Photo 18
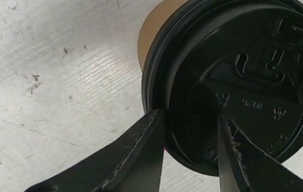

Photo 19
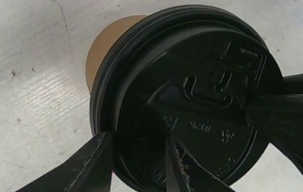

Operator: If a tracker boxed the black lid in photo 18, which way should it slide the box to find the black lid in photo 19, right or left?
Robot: Left
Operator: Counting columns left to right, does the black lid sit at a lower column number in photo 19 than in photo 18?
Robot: Yes
